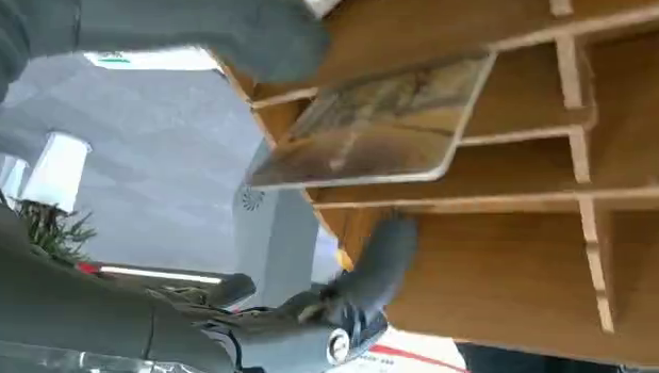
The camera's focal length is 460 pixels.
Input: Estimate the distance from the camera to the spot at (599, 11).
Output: About 10.7 cm from the camera.
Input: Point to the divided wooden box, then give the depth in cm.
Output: (653, 214), 19.5 cm
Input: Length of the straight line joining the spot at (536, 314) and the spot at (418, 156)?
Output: Around 14.0 cm.
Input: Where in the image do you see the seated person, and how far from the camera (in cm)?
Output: The camera can't see the seated person from here.
